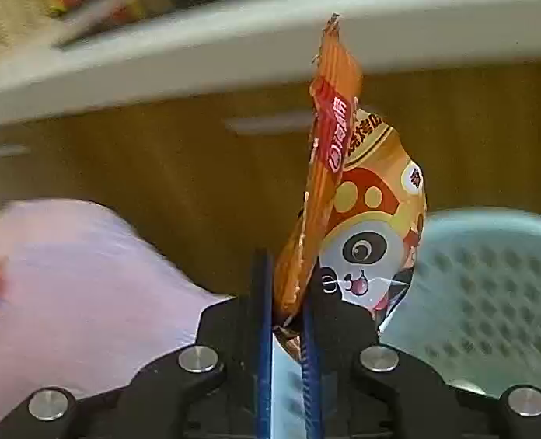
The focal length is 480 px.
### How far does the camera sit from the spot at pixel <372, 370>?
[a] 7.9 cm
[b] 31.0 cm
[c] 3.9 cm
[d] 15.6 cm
[a]

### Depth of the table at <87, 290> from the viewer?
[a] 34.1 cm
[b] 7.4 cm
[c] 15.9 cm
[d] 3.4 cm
[a]

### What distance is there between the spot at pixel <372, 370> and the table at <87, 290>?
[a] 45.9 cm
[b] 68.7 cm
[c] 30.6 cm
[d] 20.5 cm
[c]

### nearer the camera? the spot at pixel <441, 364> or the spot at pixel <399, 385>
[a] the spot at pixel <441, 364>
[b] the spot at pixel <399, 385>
[b]

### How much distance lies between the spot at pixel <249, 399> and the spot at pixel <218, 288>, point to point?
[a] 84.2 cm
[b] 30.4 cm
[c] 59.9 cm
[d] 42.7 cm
[c]

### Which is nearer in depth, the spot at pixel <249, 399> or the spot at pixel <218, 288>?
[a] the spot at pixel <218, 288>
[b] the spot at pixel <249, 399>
[b]

